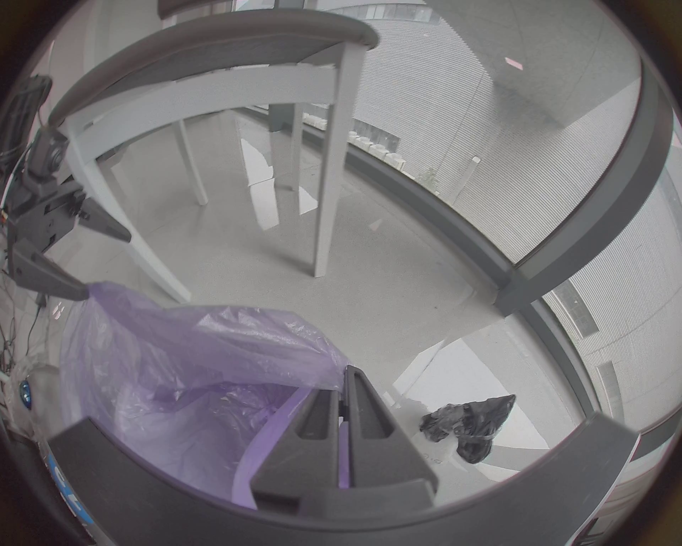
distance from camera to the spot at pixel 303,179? 66.9 centimeters
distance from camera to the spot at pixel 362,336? 37.9 centimeters
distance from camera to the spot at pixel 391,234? 56.2 centimeters
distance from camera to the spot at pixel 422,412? 30.4 centimeters
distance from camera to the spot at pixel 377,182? 71.5 centimeters
